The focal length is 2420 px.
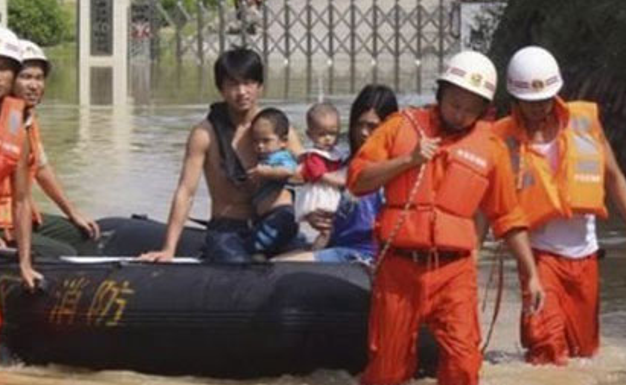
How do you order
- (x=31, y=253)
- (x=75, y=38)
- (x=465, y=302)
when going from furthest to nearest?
1. (x=75, y=38)
2. (x=31, y=253)
3. (x=465, y=302)

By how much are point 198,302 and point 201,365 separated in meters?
0.34

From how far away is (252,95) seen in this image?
1125 centimetres

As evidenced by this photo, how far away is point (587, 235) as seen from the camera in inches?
449

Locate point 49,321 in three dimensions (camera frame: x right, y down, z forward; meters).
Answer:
(-1.27, 0.62, 11.62)

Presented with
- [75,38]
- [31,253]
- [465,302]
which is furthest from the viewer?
[75,38]

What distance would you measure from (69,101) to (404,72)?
46.1 feet

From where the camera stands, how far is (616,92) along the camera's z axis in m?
23.4

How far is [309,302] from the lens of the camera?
10953 millimetres

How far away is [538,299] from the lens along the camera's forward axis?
35.1 feet

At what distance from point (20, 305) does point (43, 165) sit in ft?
3.47

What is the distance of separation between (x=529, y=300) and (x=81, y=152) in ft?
52.9

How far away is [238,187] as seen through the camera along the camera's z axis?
452 inches

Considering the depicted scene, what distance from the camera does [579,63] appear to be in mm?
24846

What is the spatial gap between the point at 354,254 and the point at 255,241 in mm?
620

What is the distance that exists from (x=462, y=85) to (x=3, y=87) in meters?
2.44

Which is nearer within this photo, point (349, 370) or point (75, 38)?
point (349, 370)

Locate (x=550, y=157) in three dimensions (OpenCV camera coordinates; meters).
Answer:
(1.11, -0.16, 11.32)

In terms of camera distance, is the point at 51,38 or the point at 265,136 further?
the point at 51,38

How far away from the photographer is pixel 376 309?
10.2m

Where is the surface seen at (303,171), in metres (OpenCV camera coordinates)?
(-0.04, -0.10, 11.11)

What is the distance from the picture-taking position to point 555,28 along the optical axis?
2522 centimetres

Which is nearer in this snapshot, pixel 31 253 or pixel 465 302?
pixel 465 302
